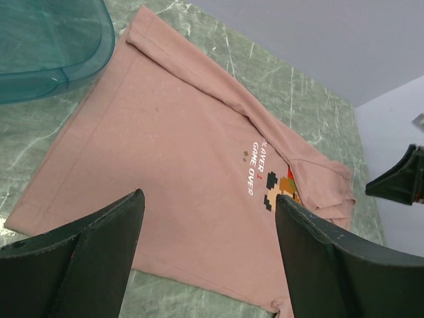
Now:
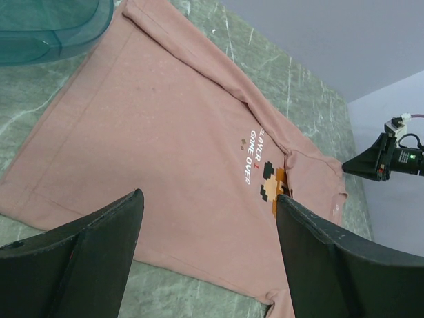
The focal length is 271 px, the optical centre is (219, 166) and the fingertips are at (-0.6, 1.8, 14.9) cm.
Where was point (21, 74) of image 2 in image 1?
[36, 104]
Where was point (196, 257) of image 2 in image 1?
[201, 267]
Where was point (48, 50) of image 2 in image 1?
[57, 85]
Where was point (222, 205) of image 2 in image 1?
[225, 217]
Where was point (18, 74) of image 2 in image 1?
[33, 104]
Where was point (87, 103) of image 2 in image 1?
[94, 126]
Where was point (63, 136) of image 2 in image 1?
[73, 158]
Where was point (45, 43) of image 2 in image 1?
[53, 80]
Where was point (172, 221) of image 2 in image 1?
[176, 234]
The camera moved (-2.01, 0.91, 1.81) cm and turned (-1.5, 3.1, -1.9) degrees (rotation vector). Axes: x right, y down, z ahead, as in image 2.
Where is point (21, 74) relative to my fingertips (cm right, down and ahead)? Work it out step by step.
In image 1: (36, 104)
Lens distortion: small, but there's too little parallax to triangulate reliably
Depth by eye ≈ 27.6 cm
Right of the camera ≈ -20.5 cm
Down from the camera ≈ -9.6 cm
From the fingertips = (right, down, depth) - fingertips = (-20.5, -9.6, 27.6) - (-0.6, 1.8, 14.9) = (-19.9, -11.4, 12.7) cm
Between the fingers? no
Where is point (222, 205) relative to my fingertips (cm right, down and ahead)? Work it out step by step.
In image 1: (225, 217)
Lens distortion: small
Without the rotation = (225, 217) rotated by (1.5, -3.1, 1.9) degrees = (209, 210)
Parallax in x = 209 - 222 = -13 px
Pixels from centre = 209 - 219 = -10 px
Depth = (focal length × move right - pixels from centre × move ahead) / parallax = (271 × (-2.01) - (-10) × 1.81) / (-13) = (-544.71 - (-18.1)) / (-13) = -526.61 / (-13) = 40.5 cm
Right of the camera = (x - centre x) × depth / focal length = (222 - 219) × 40.5 / 271 = 0.4 cm
Down from the camera = (y - centre y) × depth / focal length = (205 - 166) × 40.5 / 271 = 5.8 cm
From the fingertips = (right, down, depth) - fingertips = (0.4, 5.8, 40.5) - (-0.6, 1.8, 14.9) = (1.0, 4.0, 25.6) cm
Between the fingers? no
